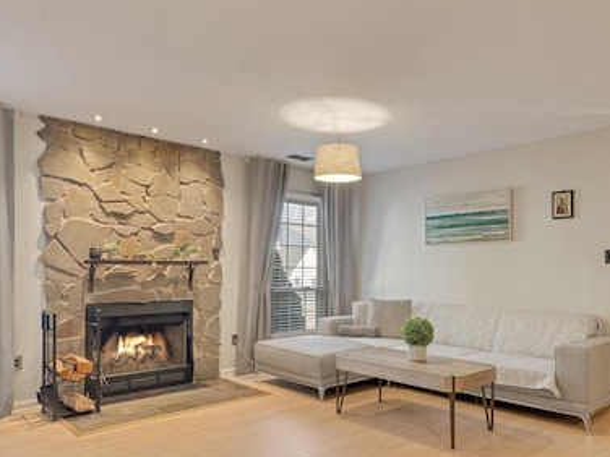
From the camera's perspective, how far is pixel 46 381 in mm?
4501

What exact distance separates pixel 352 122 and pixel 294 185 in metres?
2.09

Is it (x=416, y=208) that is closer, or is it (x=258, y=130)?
(x=258, y=130)

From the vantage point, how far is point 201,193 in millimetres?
5558

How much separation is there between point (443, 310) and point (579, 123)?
2.32 meters

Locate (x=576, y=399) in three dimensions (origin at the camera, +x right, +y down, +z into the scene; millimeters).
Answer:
(2090, 1314, 3431)

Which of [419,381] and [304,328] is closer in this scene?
[419,381]

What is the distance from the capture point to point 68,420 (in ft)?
13.4

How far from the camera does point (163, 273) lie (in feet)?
17.2

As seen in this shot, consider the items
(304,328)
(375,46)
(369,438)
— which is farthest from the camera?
(304,328)

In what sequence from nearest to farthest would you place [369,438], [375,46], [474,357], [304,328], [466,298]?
1. [375,46]
2. [369,438]
3. [474,357]
4. [466,298]
5. [304,328]

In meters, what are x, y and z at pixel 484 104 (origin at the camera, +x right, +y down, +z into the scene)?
(1.44, -0.99, 3.82)

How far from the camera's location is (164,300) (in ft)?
17.1

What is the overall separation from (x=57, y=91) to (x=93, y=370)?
92.9 inches

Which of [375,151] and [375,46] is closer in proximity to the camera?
[375,46]

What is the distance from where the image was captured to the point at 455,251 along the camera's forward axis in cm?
549

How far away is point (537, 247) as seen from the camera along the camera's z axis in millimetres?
4711

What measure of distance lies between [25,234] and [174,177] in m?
1.47

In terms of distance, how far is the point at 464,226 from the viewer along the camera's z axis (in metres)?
5.37

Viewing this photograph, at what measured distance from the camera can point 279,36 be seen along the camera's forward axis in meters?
2.87

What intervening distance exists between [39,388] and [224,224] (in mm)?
2384

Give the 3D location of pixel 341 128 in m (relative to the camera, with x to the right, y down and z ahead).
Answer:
(0.37, -0.93, 4.66)

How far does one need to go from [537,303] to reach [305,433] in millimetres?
2706
